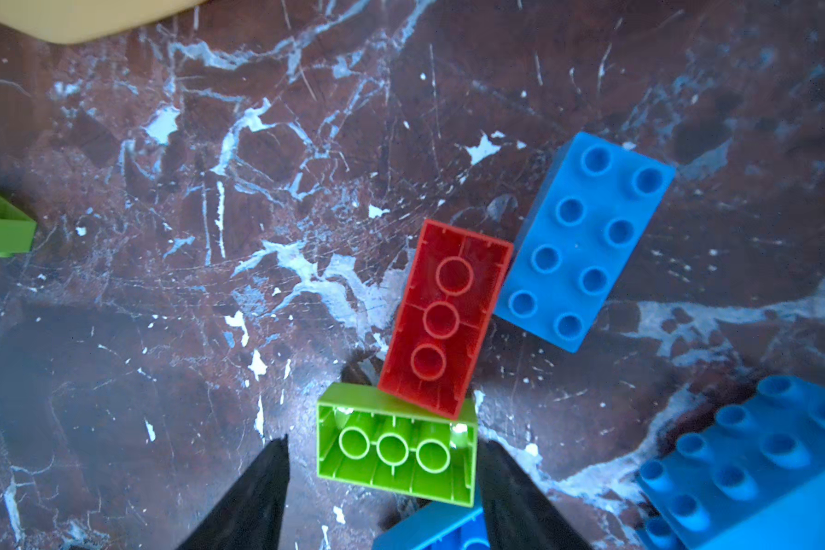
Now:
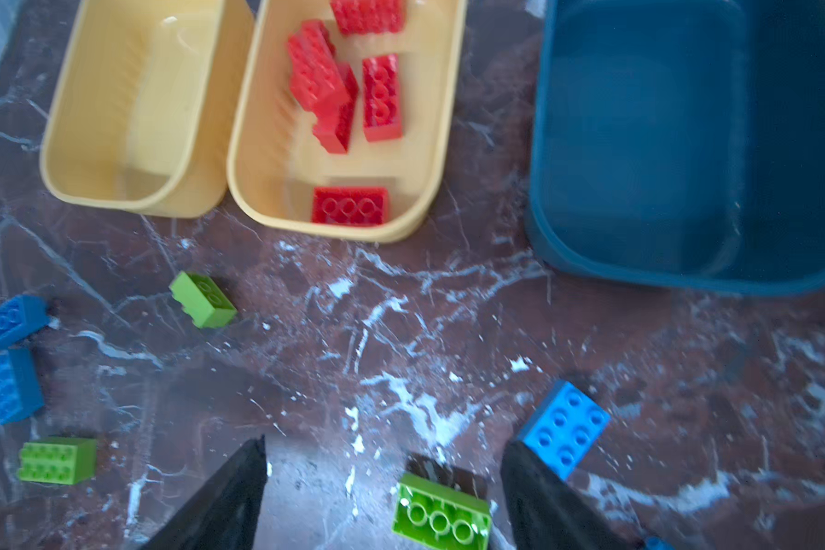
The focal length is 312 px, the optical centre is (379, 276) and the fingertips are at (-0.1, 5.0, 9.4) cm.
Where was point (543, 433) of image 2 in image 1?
[542, 246]
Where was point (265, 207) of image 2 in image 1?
out of view
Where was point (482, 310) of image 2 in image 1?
[399, 73]
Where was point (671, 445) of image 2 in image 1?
[797, 202]
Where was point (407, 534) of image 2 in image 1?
[343, 476]
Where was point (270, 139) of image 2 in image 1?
out of view
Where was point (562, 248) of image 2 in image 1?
out of view
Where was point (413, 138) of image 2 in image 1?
out of view
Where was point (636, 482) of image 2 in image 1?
[730, 292]
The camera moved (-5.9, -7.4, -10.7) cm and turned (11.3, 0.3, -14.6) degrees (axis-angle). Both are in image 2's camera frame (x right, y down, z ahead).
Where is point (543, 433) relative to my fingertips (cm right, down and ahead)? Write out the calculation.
Same point in image 1: (542, 246)
Lens distortion: small, but non-square pixels can throw off triangulation
Depth ≈ 21.1 cm
Right of the camera ≈ 11.2 cm
Down from the camera ≈ 9.9 cm
From the fingertips = (right, down, depth) - fingertips = (11.2, 9.9, 21.1) - (-0.1, 5.0, 9.4) = (11.3, 4.9, 11.7) cm
Between the fingers? no
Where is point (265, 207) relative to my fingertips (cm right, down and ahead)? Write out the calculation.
Same point in image 1: out of view, so can't triangulate
Depth ≈ 26.2 cm
Right of the camera ≈ -9.5 cm
Down from the camera ≈ -5.5 cm
From the fingertips = (right, down, depth) - fingertips = (-9.5, -5.5, 26.2) - (-0.1, 5.0, 9.4) = (-9.4, -10.5, 16.8) cm
Between the fingers? no
